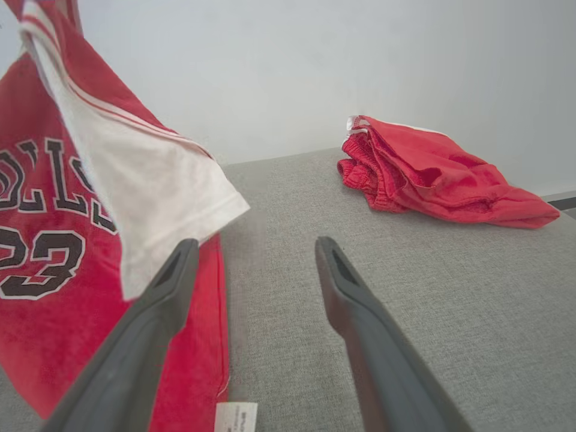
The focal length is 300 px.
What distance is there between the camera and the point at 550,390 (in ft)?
0.501

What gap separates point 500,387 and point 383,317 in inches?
5.47

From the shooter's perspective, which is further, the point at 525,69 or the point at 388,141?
the point at 525,69

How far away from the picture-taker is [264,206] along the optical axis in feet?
1.039

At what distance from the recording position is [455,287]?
21.4 centimetres

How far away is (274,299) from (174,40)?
19.50 inches

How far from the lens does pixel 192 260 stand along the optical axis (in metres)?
0.100

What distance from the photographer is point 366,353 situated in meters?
0.068

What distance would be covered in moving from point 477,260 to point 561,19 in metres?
0.673

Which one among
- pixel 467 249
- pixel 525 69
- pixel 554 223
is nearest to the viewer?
pixel 467 249

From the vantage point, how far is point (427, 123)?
64.8 centimetres

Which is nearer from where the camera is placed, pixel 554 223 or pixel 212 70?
pixel 554 223

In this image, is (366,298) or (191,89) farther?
(191,89)

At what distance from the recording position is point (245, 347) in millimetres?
180

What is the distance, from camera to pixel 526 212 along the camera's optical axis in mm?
259

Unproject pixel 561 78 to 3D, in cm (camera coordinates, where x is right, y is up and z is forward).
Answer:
(57.9, 29.0, 65.2)

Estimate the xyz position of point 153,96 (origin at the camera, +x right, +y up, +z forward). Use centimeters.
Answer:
(-24.4, 21.8, 53.1)

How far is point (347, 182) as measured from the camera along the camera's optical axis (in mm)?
315

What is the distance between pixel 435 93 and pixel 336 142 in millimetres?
216

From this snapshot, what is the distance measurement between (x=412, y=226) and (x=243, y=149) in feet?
1.366

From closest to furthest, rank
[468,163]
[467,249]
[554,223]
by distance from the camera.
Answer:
[467,249], [554,223], [468,163]

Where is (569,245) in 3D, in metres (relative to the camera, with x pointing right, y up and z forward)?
(0.232, -0.025, 0.248)

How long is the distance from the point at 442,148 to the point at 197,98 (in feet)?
1.397
